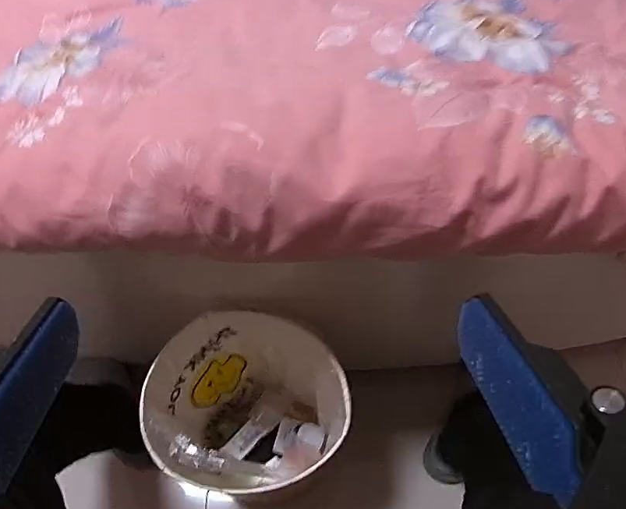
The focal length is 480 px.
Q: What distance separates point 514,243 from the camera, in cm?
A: 41.1
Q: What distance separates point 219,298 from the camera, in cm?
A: 62.6
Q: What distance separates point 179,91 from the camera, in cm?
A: 47.5
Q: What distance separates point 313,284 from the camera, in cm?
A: 59.6
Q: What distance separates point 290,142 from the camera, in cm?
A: 40.5
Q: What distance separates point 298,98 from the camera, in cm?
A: 43.9
